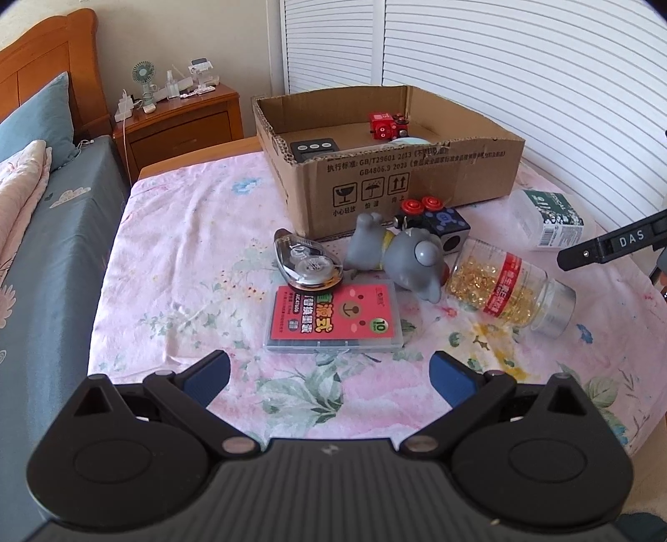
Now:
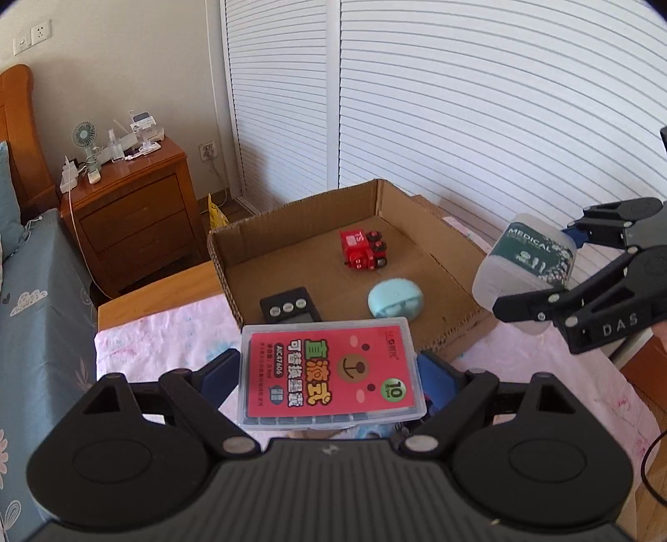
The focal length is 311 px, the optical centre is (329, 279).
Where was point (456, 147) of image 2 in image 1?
[483, 83]
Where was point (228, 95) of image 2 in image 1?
[282, 53]
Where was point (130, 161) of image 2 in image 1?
[184, 99]
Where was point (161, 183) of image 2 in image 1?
[213, 119]
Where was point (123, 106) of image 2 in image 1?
[183, 56]
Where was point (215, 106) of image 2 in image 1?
[270, 64]
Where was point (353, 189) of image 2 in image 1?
[384, 89]
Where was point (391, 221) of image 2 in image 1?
[418, 121]
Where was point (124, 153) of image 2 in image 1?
[179, 92]
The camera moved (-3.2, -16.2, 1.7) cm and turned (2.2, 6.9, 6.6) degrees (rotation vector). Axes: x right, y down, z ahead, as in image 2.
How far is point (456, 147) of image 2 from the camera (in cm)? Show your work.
Same point in image 1: (483, 83)
Lens distortion: too large to triangulate
Depth by eye ≈ 51.2 cm
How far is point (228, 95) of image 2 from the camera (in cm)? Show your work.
Same point in image 1: (282, 53)
Lens distortion: too large to triangulate
Depth by eye ≈ 117.5 cm
